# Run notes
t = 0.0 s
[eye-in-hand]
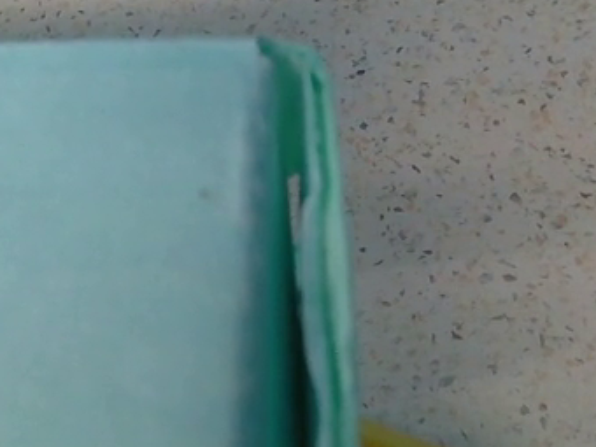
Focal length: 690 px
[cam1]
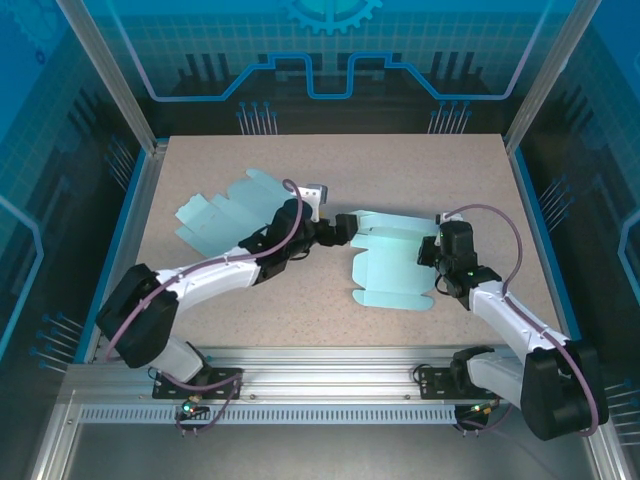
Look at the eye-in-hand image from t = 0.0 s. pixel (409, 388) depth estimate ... 0.190 m
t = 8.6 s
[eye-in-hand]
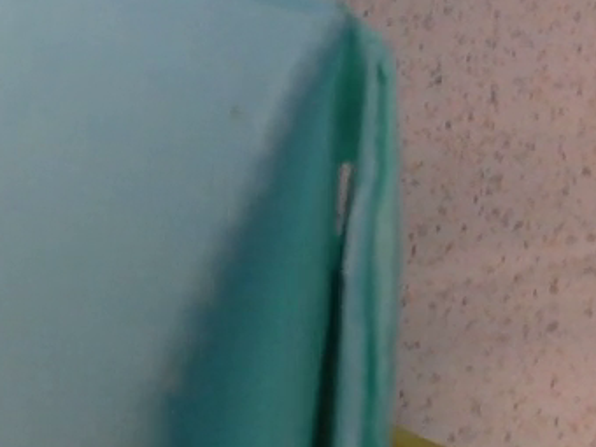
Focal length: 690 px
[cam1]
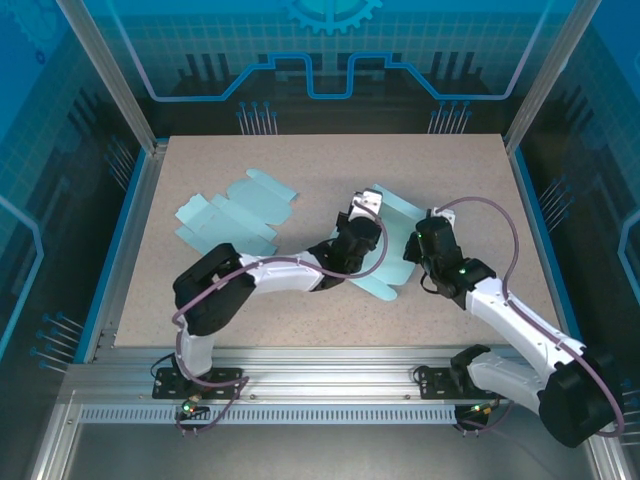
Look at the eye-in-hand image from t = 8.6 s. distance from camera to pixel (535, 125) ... 0.254 m
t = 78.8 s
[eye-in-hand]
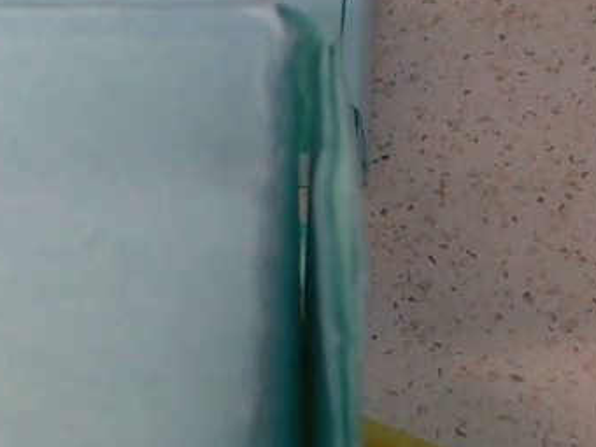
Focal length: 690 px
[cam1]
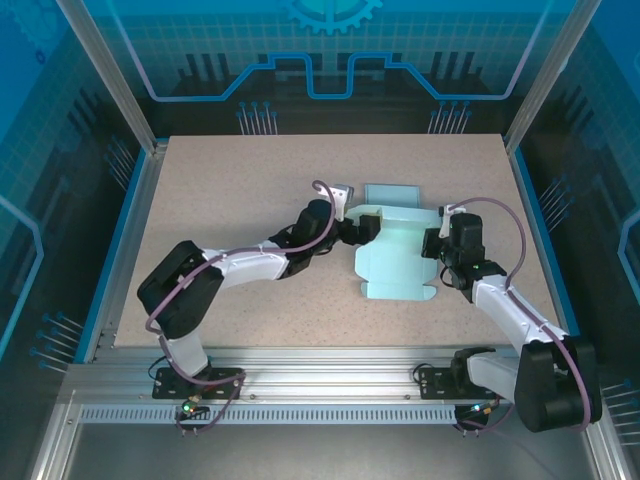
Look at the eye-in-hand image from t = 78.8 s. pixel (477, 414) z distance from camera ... 0.198 m
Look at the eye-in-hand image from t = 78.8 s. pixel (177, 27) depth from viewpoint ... 0.078 m
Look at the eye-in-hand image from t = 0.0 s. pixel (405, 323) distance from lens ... 0.196 m
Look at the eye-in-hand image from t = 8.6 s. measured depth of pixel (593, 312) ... 0.227 m
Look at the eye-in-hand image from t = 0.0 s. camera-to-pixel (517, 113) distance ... 0.213 m
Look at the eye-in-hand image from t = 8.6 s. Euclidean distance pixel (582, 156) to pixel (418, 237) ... 0.066 m
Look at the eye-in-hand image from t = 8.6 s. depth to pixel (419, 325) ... 0.237 m
